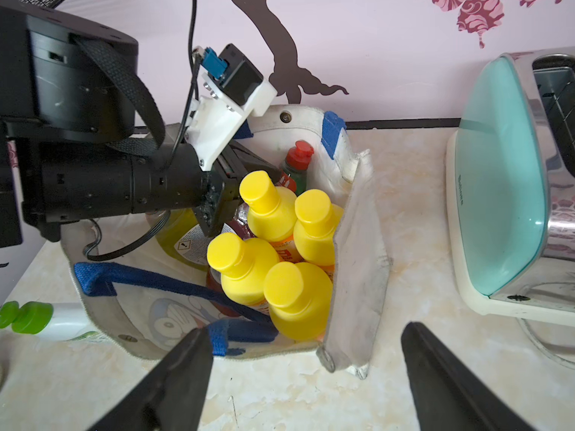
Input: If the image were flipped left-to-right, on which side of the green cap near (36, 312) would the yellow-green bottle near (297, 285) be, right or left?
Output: left
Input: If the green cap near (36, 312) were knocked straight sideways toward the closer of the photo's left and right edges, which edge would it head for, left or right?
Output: left
